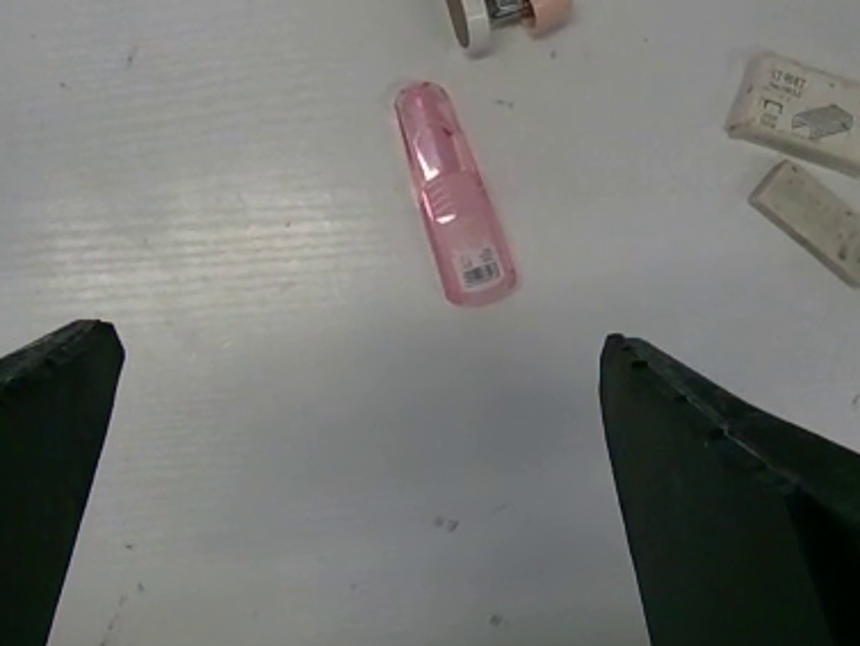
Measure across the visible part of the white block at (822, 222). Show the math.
True size: about 2.2 cm
Endpoints: (805, 246), (840, 201)
Size in pixels = sqrt((840 - 805)^2 + (246 - 201)^2) = 57 px
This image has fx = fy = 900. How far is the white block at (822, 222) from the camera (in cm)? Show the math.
Distance from the camera = focal length * true size / size in pixels = 900 * 2.2 / 57 = 34.7 cm
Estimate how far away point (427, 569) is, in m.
0.332
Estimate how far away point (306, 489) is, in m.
0.332
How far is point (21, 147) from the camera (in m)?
0.335
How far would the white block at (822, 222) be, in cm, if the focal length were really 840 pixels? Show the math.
Distance from the camera = focal length * true size / size in pixels = 840 * 2.2 / 57 = 32.4 cm
